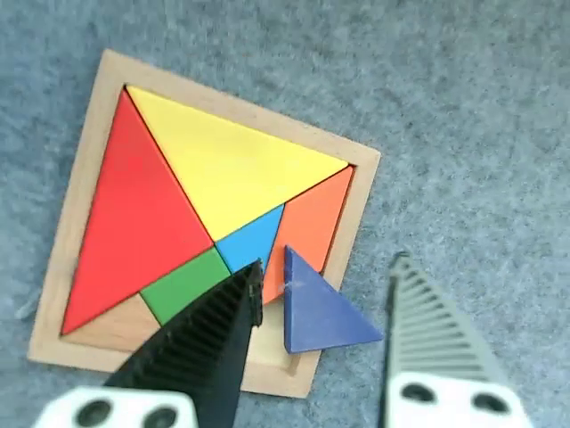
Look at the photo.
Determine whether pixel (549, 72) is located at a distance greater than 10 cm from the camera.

Yes.

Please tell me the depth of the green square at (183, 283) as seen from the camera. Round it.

17 cm.

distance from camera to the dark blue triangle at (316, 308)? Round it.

18 cm.

